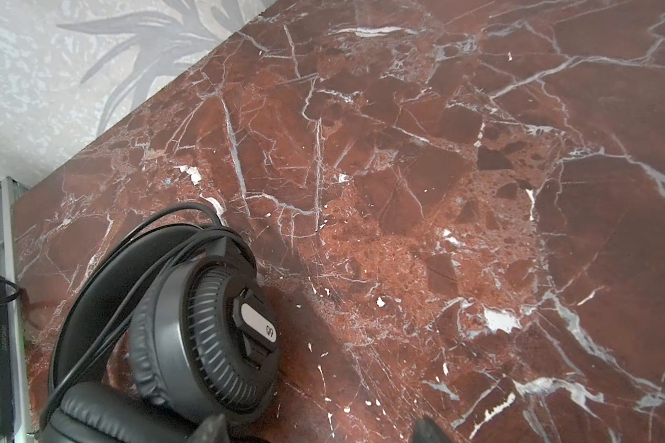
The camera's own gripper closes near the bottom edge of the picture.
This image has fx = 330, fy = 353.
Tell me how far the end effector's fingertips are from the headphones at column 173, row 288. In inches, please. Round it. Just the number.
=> 5
